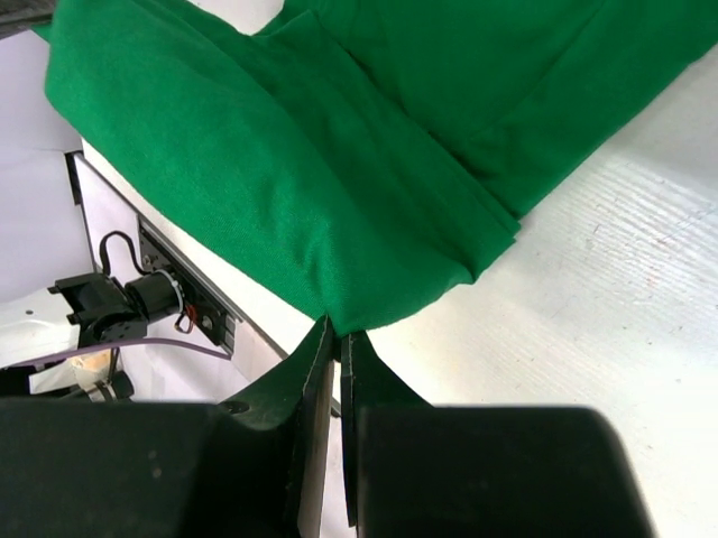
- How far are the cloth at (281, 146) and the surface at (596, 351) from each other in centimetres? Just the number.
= 21.1
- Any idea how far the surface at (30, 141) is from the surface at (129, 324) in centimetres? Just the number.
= 35.8
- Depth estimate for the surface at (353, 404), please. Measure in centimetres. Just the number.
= 8.0
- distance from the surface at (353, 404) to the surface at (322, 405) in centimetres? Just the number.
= 0.7
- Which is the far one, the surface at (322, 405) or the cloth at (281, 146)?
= cloth at (281, 146)
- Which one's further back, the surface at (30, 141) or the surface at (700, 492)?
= surface at (30, 141)
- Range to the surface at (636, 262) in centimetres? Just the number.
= 22.5
